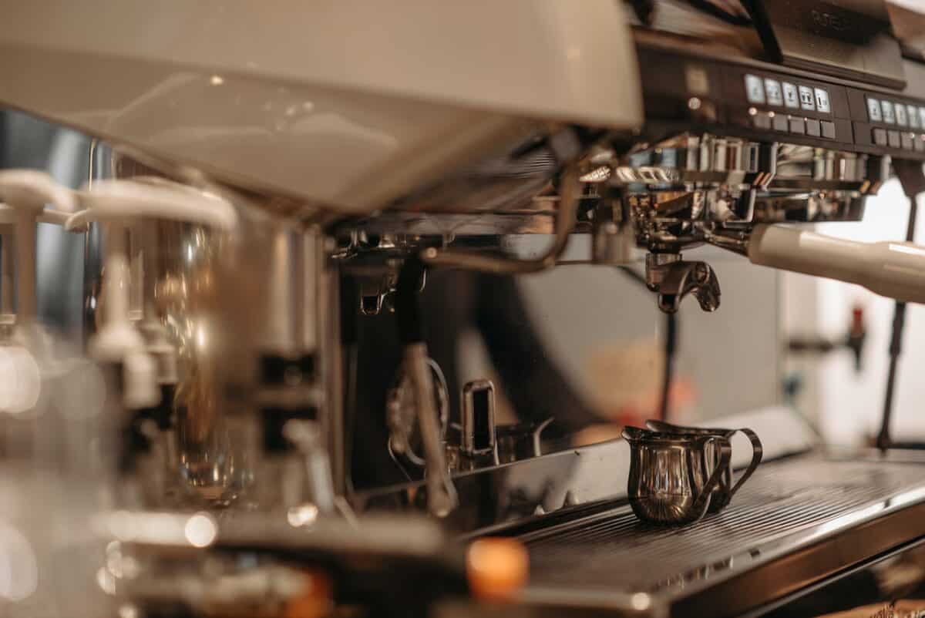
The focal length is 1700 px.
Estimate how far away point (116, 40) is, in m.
1.03
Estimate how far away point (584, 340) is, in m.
1.50
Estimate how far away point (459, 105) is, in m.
0.97
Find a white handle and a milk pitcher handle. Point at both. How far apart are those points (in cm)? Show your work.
White handle: at (153, 203), depth ≈ 104.3 cm
Milk pitcher handle: at (715, 474), depth ≈ 121.9 cm
Difference in the image plane ≈ 41.3 cm
Depth difference = 121.9 − 104.3 = 17.6 cm
Straight-line distance = √(difference in the image plane² + depth difference²) = √(41.3² + 17.6²) = 44.9 cm
